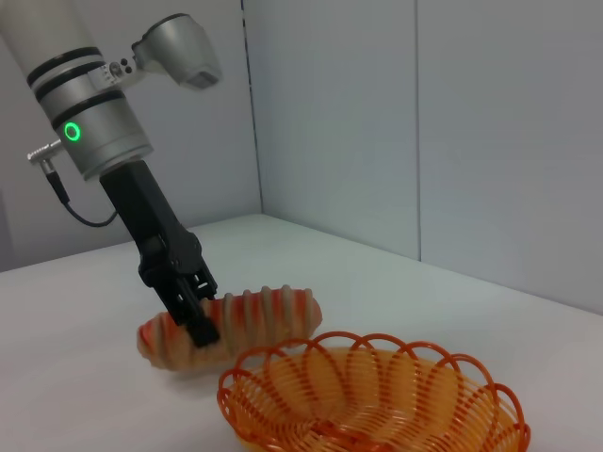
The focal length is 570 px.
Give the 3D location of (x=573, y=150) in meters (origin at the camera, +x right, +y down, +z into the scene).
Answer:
(0.239, -0.069, 0.518)

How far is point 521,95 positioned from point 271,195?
21.90 inches

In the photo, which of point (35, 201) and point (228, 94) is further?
point (228, 94)

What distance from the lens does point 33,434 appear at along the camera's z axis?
430 millimetres

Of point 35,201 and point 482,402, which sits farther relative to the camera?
point 35,201

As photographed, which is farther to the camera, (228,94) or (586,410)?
(228,94)

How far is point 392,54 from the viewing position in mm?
691

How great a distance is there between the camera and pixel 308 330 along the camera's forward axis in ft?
1.58

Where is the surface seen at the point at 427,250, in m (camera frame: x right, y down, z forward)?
(0.148, 0.028, 0.708)

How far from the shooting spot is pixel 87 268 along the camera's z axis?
81.5 centimetres

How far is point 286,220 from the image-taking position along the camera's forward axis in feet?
3.27

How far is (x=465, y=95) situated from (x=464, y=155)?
64 mm

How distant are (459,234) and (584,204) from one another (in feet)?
0.52

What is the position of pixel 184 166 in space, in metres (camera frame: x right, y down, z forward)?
(-0.214, -0.106, 0.990)

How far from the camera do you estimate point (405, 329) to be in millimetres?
547

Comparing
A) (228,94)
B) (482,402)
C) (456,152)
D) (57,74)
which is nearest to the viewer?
(482,402)

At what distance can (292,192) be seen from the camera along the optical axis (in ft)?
3.17

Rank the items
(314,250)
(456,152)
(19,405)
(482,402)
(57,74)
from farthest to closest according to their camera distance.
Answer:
1. (314,250)
2. (456,152)
3. (19,405)
4. (57,74)
5. (482,402)

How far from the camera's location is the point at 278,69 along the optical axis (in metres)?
0.92

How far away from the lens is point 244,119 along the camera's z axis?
103.3cm

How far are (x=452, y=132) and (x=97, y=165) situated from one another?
1.269ft

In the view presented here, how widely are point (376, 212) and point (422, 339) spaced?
0.931 ft

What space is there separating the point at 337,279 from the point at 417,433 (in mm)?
335
